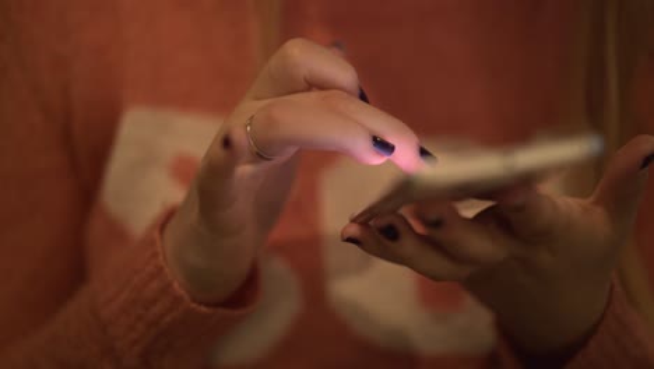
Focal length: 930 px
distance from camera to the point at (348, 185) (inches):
22.4
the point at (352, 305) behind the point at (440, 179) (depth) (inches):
7.9
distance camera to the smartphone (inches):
14.9
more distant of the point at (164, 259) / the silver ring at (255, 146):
point at (164, 259)
